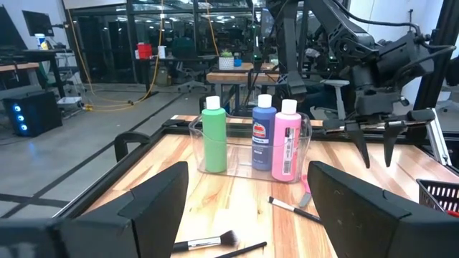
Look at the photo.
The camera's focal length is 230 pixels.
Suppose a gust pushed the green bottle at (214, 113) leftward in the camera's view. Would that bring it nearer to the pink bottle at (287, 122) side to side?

no

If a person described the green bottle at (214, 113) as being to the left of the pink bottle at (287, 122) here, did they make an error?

no

